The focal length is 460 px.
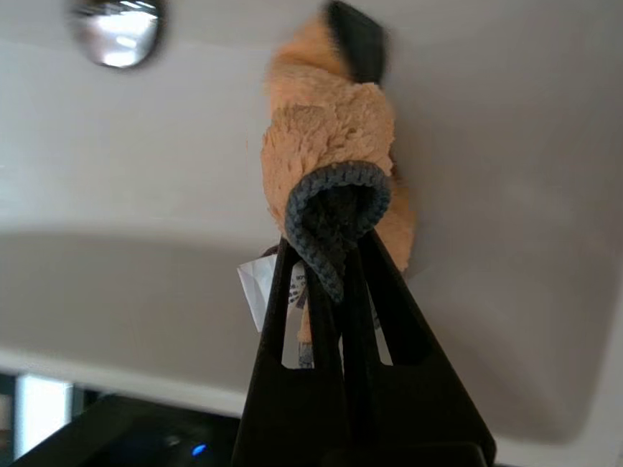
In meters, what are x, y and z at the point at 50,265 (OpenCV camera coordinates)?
(-0.209, 0.025, 0.358)

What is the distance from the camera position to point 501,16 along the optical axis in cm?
20.8

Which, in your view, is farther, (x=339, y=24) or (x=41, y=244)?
(x=41, y=244)

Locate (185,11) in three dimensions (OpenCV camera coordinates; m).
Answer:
(-0.081, -0.143, 0.293)

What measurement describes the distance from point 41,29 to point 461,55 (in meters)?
0.296

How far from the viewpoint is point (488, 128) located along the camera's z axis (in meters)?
0.227

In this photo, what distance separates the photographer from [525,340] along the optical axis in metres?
0.225

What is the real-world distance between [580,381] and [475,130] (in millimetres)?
125

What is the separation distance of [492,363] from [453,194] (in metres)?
0.090

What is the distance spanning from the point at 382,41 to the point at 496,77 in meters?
0.062

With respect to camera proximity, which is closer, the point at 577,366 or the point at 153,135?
the point at 577,366

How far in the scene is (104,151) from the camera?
1.130 feet

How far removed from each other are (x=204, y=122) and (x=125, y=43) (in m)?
0.077

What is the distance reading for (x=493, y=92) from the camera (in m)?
0.221

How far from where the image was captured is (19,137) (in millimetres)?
361

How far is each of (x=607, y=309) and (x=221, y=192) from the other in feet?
0.756

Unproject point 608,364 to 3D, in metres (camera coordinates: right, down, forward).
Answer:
(0.122, 0.054, 0.190)

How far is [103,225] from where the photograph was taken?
1.181 feet

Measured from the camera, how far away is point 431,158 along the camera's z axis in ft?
0.814

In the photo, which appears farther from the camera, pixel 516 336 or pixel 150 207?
pixel 150 207

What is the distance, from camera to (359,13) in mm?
244
